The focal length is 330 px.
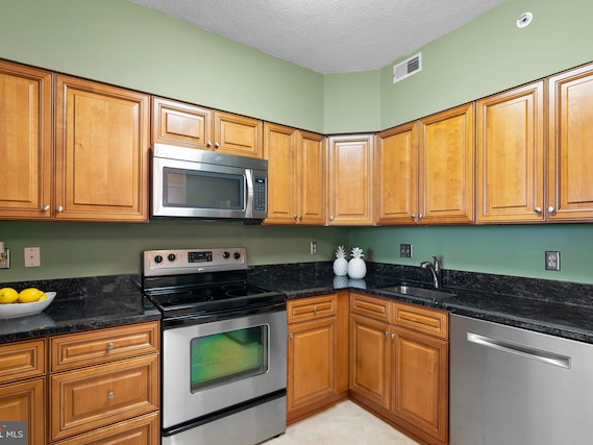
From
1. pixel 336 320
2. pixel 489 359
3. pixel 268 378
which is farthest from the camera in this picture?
pixel 336 320

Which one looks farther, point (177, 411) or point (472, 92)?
point (472, 92)

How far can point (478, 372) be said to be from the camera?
5.79 ft

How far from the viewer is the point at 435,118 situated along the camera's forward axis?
2370mm

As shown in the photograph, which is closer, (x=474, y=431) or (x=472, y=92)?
(x=474, y=431)

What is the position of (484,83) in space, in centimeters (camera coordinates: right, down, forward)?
(119, -88, 213)

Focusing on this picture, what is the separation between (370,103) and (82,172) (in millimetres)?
2223

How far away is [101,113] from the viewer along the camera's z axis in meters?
1.85

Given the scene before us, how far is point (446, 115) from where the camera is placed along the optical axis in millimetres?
2297

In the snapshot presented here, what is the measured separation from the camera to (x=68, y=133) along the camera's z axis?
175cm

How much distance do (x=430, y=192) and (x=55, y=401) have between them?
2.46 metres

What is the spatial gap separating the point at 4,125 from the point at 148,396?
1529mm

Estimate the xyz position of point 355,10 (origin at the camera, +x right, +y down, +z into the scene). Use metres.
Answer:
(0.38, -1.35, 2.12)

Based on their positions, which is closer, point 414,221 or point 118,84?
point 118,84

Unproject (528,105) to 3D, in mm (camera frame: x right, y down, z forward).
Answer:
(1298, -653, 1883)

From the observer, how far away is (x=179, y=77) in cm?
214

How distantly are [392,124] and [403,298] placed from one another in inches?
55.4

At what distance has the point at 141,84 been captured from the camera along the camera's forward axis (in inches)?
78.1

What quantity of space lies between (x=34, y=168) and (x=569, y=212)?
2.74 meters

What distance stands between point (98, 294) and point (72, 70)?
132cm

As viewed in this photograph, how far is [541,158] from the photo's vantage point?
182cm

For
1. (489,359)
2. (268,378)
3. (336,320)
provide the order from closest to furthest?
(489,359) < (268,378) < (336,320)

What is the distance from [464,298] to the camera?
209 centimetres
